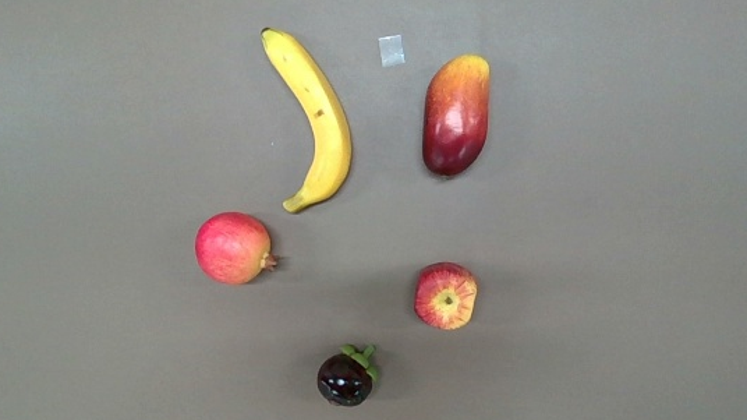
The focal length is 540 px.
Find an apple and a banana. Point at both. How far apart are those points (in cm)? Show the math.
Apple: pixel (448, 285), depth ≈ 54.6 cm
Banana: pixel (296, 66), depth ≈ 54.3 cm
Gap across the image ≈ 26.8 cm
Depth gap = 54.6 - 54.3 = 0.3 cm
Total distance = √(gap across the image² + depth gap²) = √(26.8² + 0.3²) = 26.8 cm
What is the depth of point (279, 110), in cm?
58.6
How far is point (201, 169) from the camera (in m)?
0.604
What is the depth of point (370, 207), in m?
0.596
